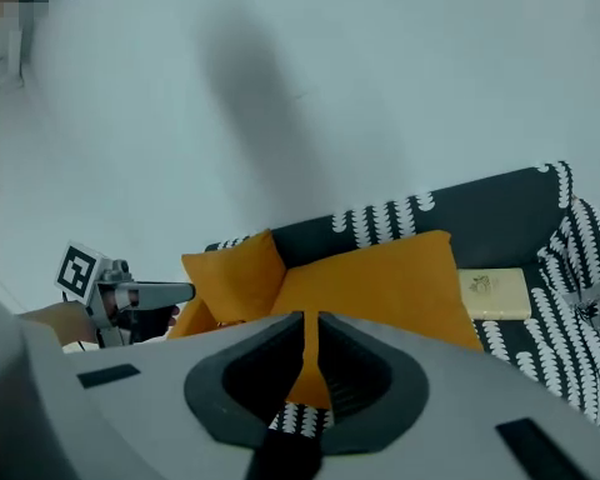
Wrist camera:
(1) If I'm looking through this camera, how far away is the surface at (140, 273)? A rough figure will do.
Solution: 1258 mm
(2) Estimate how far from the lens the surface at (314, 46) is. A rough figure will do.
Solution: 295 mm
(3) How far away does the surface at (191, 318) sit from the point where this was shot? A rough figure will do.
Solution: 841 mm
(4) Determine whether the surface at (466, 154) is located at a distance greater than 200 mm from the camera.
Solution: yes
